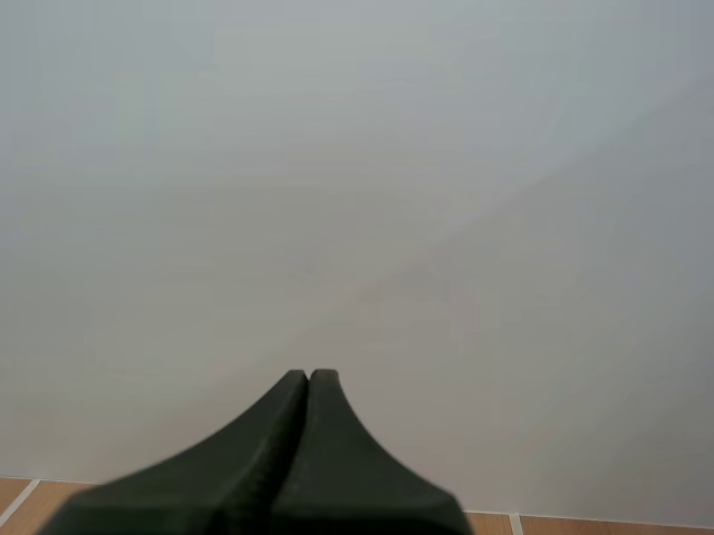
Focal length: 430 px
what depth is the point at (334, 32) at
29.1 cm
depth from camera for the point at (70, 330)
44.0 cm
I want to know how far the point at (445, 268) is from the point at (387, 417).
18.6 cm
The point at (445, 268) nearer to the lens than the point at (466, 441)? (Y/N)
Y
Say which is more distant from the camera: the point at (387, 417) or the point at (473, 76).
the point at (387, 417)
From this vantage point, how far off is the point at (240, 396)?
46.3 cm
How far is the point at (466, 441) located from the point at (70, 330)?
43.2 cm
